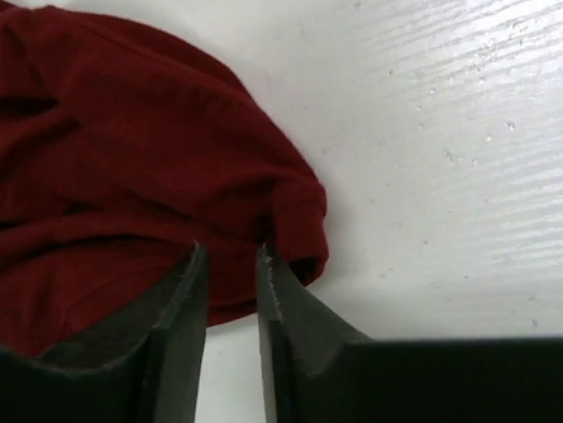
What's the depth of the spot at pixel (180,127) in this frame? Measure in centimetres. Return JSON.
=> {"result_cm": 19.1}
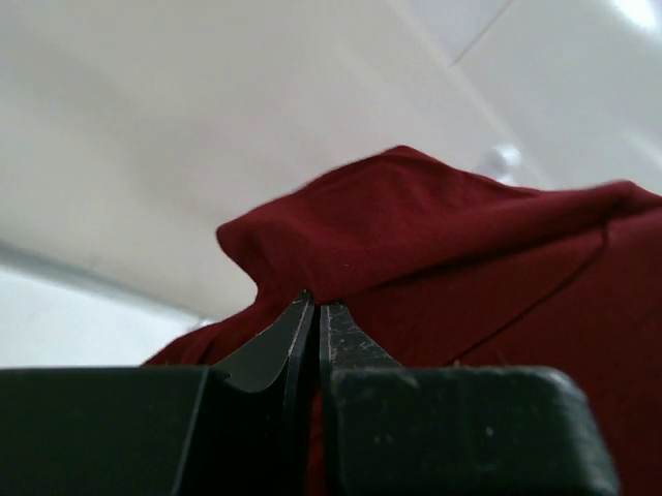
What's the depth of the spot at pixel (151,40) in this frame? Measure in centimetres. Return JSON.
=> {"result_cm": 45.3}
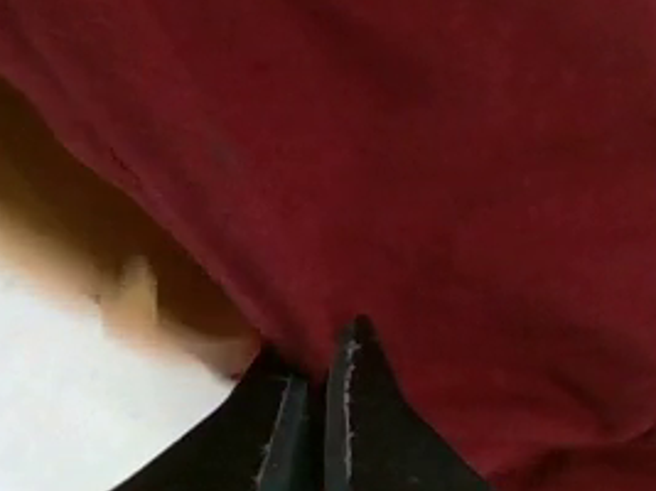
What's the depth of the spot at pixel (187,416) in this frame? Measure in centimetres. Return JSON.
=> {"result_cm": 30.3}
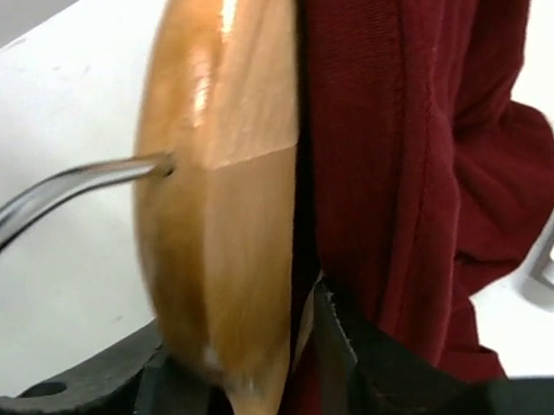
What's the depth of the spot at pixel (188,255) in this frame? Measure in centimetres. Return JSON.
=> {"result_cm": 7.7}
